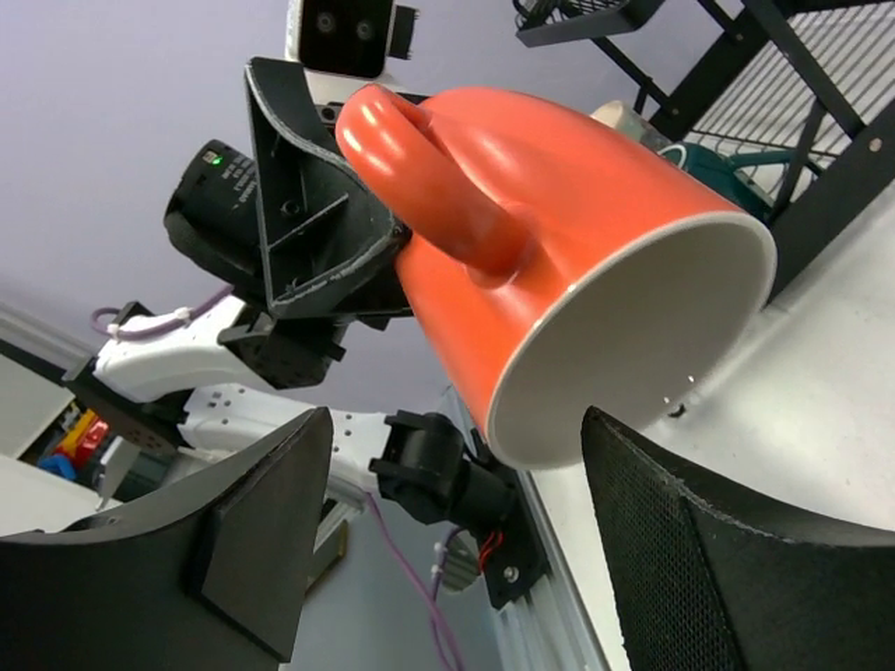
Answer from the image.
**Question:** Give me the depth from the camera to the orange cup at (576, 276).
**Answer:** 103 mm.

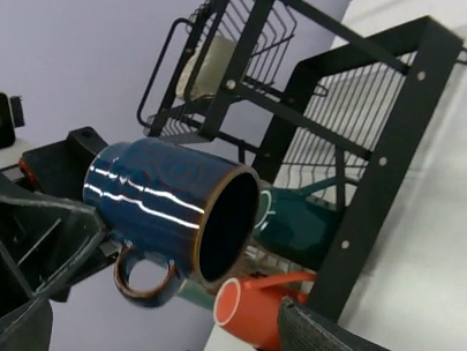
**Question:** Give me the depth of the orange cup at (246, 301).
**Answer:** 493 mm.

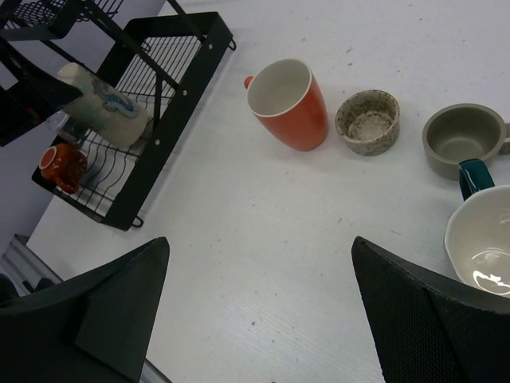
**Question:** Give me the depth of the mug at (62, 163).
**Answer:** 588 mm.

